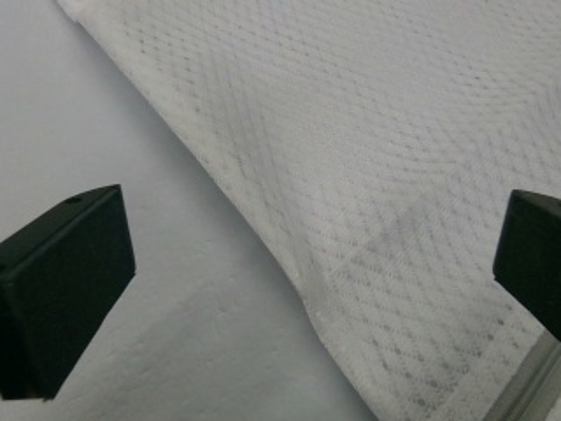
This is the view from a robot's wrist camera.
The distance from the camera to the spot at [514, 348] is 12.9 cm.
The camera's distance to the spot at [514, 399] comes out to 12.2 cm.
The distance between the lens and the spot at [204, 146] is 16.1 cm.
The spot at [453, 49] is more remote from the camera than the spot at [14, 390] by 12.3 cm.
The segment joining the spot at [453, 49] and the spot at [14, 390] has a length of 21.0 cm.
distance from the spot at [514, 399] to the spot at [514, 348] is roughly 1.6 cm
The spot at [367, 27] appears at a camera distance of 19.4 cm.
